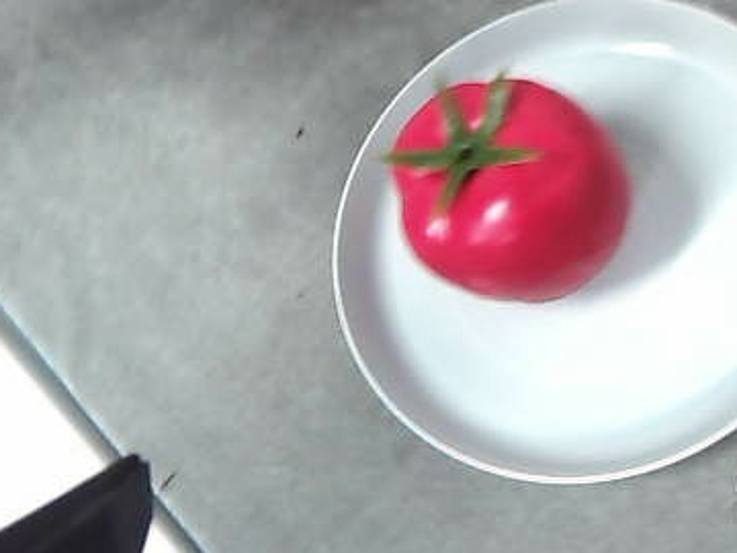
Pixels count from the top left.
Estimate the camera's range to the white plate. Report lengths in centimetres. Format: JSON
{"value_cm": 32}
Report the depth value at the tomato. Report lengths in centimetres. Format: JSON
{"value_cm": 29}
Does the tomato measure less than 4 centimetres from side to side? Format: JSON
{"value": false}
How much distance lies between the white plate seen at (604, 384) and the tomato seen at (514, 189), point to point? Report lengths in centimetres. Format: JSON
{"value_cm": 8}
